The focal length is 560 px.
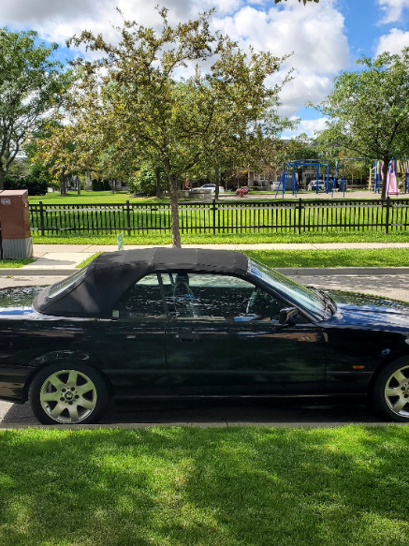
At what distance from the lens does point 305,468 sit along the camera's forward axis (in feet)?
11.6

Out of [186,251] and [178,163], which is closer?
[186,251]

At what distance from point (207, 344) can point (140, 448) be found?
1039mm

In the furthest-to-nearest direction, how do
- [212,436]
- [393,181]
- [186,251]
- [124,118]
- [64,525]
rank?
1. [393,181]
2. [124,118]
3. [186,251]
4. [212,436]
5. [64,525]

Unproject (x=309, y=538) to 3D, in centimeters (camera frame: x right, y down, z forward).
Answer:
(53, 136, 283)

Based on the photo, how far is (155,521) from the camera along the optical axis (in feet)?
9.82

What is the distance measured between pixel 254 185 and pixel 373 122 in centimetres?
5161

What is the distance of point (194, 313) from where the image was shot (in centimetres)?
470

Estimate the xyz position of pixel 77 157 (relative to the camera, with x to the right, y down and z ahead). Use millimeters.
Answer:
(-2776, -2512, 12400)

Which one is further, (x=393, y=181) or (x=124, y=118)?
(x=393, y=181)

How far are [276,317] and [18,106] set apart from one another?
21.3 m

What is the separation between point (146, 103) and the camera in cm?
1160

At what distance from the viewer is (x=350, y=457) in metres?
3.68

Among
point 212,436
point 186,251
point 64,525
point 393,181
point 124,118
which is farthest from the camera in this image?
point 393,181

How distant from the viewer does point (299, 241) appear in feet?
54.6

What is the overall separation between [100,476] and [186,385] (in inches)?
51.4

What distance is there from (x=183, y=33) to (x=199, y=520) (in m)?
11.0

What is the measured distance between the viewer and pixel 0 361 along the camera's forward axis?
4.65 m

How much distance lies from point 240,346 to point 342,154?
81.2 ft

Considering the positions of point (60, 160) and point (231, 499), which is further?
point (60, 160)

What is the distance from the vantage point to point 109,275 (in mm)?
4824

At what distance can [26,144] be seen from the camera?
2356 centimetres

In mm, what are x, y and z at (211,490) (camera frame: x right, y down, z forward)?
(45, 1283, 3296)
